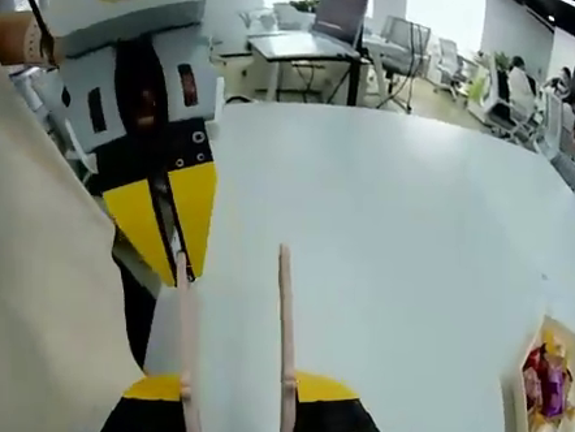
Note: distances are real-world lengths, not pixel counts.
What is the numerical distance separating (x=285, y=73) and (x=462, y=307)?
281.2 centimetres

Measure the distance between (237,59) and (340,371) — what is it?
4.386 meters

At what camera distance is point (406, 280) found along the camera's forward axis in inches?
11.49

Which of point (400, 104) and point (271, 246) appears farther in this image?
point (400, 104)

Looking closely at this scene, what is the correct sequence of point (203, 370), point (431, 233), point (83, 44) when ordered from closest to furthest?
point (83, 44) < point (203, 370) < point (431, 233)

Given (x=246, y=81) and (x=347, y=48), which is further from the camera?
(x=246, y=81)

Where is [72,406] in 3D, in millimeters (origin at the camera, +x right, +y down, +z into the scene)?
(-138, 125, 105)

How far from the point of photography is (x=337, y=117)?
0.573 meters

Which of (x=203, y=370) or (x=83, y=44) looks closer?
(x=83, y=44)

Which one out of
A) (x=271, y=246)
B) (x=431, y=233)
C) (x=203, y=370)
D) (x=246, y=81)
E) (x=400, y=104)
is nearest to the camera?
(x=203, y=370)

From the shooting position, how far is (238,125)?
0.524 m

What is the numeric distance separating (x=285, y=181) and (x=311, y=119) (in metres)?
0.230

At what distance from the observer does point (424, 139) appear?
547mm

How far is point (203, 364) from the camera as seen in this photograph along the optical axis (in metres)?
0.213

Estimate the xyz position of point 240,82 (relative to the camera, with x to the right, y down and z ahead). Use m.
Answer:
(-0.489, -1.558, 2.889)

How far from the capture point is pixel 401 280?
292 millimetres

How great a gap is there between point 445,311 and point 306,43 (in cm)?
80.4

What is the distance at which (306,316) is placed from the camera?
0.256 m

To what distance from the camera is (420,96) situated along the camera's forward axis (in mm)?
3107

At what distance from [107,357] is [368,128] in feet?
1.919

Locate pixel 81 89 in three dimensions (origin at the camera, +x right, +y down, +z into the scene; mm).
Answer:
(-96, -67, 96)

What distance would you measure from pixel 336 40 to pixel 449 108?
320.0cm

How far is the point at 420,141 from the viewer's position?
0.539 meters
